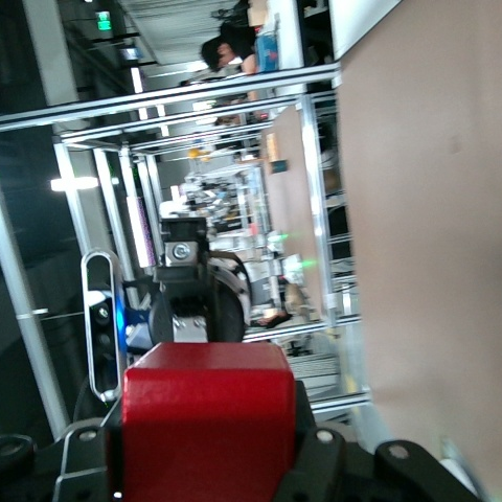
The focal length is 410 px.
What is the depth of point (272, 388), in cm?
11.8
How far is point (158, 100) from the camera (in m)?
1.304
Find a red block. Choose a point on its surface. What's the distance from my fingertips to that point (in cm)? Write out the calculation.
Where the fingertips would meet: pixel (219, 400), depth ≈ 16.4 cm
Red block: pixel (209, 407), depth ≈ 11.8 cm
Forward = object depth − fingertip depth = 11.8 − 16.4 = -4.6 cm
Right of the fingertips ≈ 0.0 cm
Down from the fingertips ≈ -1.5 cm
Total distance = √(forward² + right² + down²) = √((-4.6)² + 0.0² + (-1.5)²) = 4.8 cm
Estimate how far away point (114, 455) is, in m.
0.119
